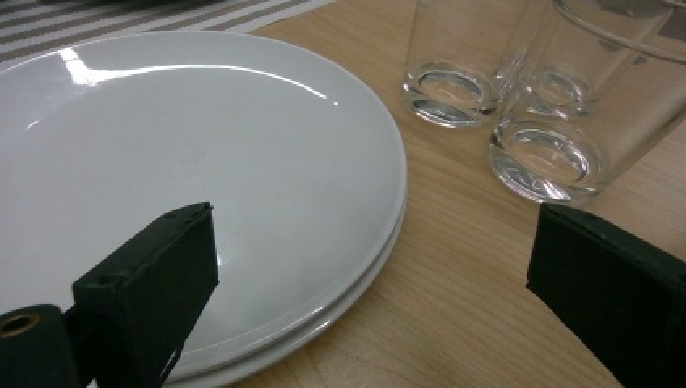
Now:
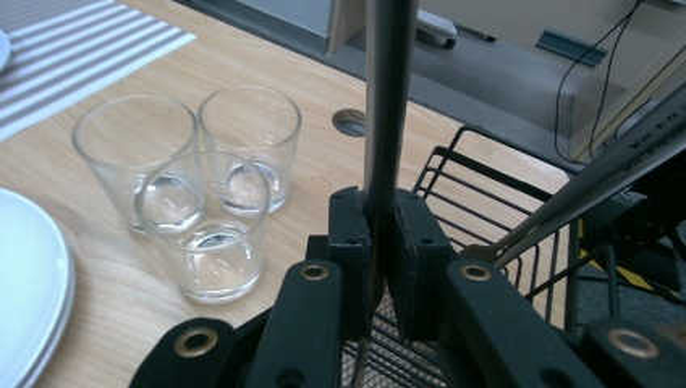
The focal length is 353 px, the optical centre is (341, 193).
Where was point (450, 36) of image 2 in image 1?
hidden
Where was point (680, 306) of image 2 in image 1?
out of view
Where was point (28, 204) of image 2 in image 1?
[327, 62]
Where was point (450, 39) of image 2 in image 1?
hidden
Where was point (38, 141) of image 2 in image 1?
[293, 31]
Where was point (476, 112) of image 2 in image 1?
hidden
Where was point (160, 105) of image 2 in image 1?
out of view
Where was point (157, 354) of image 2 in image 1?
on the gripper
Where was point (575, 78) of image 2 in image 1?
out of view
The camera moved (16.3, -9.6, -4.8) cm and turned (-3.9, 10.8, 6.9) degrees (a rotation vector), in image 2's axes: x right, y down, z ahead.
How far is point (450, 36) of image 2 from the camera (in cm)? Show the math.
Match in image 1: hidden, so can't triangulate
Depth ≈ 177.8 cm
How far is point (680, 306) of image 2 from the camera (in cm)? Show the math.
Match in image 1: out of view, so can't triangulate
Depth ≈ 106.0 cm
